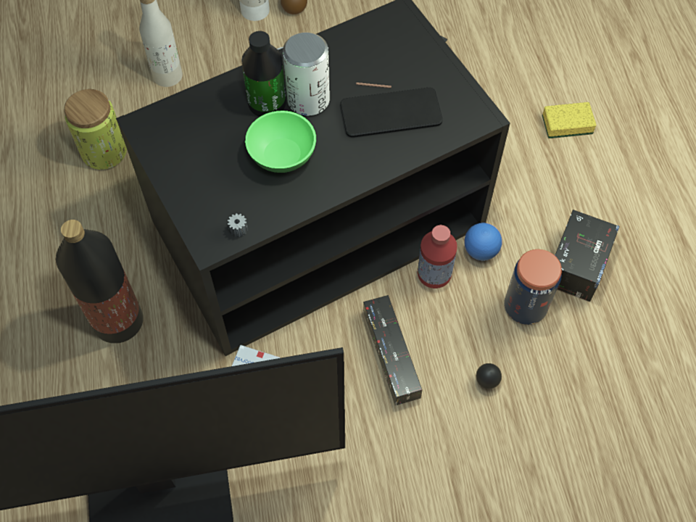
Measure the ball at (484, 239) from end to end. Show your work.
Physical size ≈ 6.4 cm
Endpoints: (470, 254), (496, 228)
Apparent size = √((496 - 470)² + (254 - 228)²) = 37 px
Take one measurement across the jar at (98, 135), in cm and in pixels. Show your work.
Physical size ≈ 15.7 cm
Endpoints: (79, 90), (112, 167)
Apparent size = √((112 - 79)² + (167 - 90)²) = 84 px
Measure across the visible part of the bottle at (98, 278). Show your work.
Physical size ≈ 8.4 cm
Endpoints: (72, 292), (122, 267)
Apparent size = √((122 - 72)² + (292 - 267)²) = 56 px
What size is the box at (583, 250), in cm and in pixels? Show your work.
Physical size ≈ 14.1 cm
Endpoints: (568, 293), (595, 217)
Apparent size = √((595 - 568)² + (293 - 217)²) = 81 px
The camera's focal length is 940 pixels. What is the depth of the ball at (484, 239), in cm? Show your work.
Distance from the camera = focal length · physical size / apparent size = 940 · 6.4 / 37 = 162.6 cm
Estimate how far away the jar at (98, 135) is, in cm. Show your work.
Distance from the camera = focal length · physical size / apparent size = 940 · 15.7 / 84 = 175.7 cm
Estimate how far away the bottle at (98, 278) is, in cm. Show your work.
Distance from the camera = focal length · physical size / apparent size = 940 · 8.4 / 56 = 141.0 cm
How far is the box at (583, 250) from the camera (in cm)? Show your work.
Distance from the camera = focal length · physical size / apparent size = 940 · 14.1 / 81 = 163.6 cm
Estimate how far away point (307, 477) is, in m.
1.50
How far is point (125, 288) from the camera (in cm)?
150.6
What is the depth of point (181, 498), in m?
1.47
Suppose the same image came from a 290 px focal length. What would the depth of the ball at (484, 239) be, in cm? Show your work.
Distance from the camera = focal length · physical size / apparent size = 290 · 6.4 / 37 = 50.2 cm
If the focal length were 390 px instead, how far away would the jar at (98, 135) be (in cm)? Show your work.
Distance from the camera = focal length · physical size / apparent size = 390 · 15.7 / 84 = 72.9 cm
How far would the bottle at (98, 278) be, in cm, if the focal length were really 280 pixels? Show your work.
Distance from the camera = focal length · physical size / apparent size = 280 · 8.4 / 56 = 42.0 cm
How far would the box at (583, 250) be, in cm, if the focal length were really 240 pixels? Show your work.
Distance from the camera = focal length · physical size / apparent size = 240 · 14.1 / 81 = 41.8 cm
